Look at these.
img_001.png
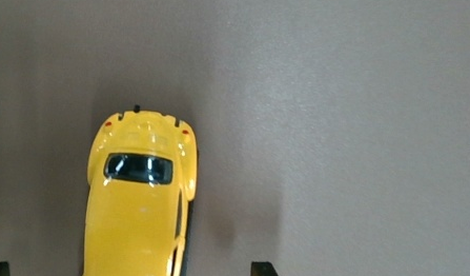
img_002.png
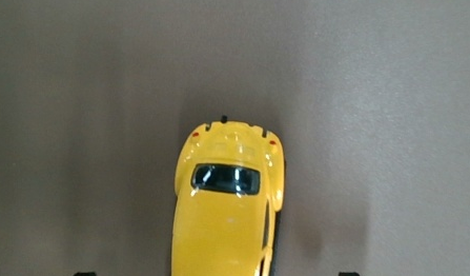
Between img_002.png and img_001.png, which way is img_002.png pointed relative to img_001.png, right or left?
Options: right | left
left
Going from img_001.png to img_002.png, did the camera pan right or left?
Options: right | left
left
